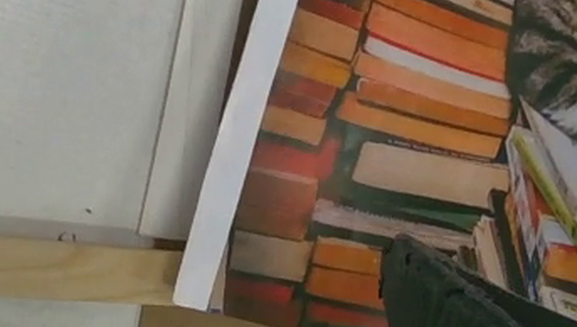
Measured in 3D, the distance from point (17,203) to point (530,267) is 230 millimetres.
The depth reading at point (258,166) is 297 millimetres.
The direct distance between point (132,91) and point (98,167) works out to 32 millimetres.
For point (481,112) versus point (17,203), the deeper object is point (481,112).
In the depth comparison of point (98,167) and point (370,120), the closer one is point (98,167).
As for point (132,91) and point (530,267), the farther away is point (530,267).
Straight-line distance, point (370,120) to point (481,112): 60 millimetres.
